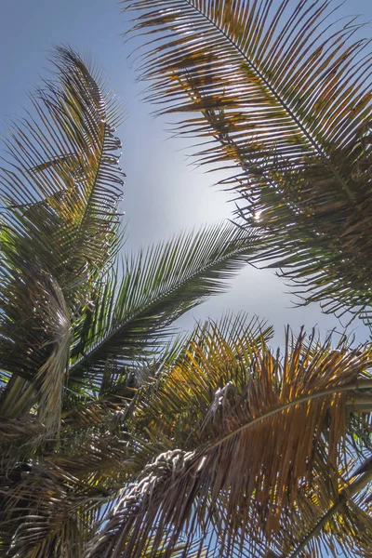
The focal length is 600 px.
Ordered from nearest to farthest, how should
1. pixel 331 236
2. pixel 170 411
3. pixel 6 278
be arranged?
pixel 331 236 < pixel 170 411 < pixel 6 278

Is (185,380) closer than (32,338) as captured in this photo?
Yes

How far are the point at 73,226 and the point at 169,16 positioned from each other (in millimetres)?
2314

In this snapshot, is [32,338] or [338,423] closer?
[338,423]

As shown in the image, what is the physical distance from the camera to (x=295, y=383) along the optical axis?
2.87 metres

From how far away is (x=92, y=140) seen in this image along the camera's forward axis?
185 inches

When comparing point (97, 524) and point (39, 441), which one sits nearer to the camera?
point (97, 524)

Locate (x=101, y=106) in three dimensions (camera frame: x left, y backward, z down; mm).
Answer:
(697, -4973, -1429)

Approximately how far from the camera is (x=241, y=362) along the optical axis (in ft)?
12.0

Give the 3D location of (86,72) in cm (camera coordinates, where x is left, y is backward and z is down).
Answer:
(84, -504, -174)

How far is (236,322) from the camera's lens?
4.87 m

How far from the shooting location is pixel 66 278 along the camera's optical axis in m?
4.61

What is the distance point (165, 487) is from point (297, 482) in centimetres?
59

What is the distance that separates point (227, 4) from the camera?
257cm

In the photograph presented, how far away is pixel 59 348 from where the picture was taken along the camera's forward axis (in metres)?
3.76

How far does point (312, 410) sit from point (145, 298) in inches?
118

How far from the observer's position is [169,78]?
260cm

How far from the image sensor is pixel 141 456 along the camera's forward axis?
10.8ft

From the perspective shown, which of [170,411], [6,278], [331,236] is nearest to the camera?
[331,236]

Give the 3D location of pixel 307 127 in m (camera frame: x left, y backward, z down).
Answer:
(-0.50, -2.47, -0.62)

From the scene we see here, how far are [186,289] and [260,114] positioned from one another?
323 centimetres

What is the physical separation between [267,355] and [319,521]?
2.82 ft

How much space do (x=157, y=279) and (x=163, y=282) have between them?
6 centimetres
